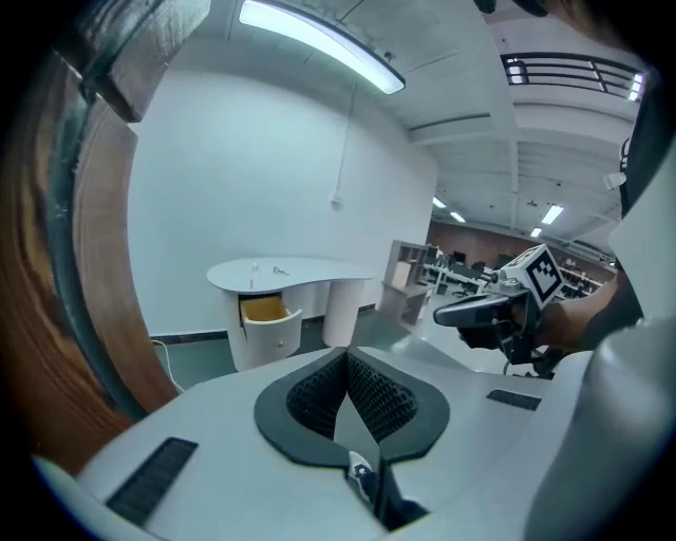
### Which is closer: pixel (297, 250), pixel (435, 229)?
pixel (297, 250)

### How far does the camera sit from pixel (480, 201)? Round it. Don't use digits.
three hundred thirty-one centimetres

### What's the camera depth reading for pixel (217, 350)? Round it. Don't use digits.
one hundred ten centimetres

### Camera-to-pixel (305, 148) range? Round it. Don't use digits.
one hundred sixteen centimetres

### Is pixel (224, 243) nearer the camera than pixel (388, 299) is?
yes

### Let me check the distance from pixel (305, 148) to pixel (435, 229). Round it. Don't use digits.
six hundred fifty-one centimetres

